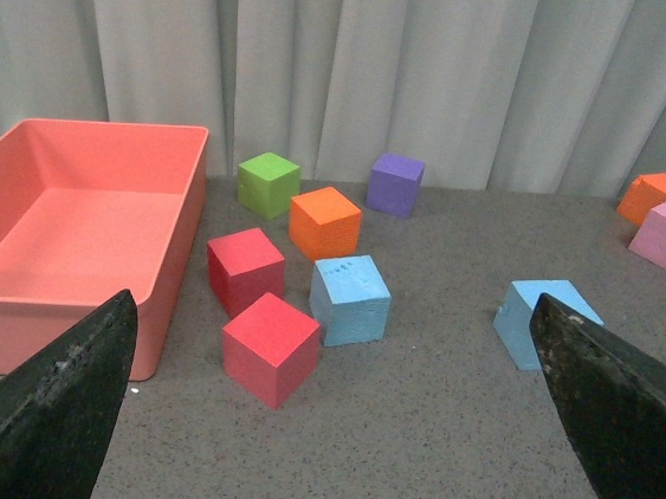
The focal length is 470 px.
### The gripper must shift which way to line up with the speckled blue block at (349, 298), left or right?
right

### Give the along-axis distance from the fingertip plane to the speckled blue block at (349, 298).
25.6 centimeters

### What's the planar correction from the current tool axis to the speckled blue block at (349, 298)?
4.7 centimeters right, then 20.6 centimeters down

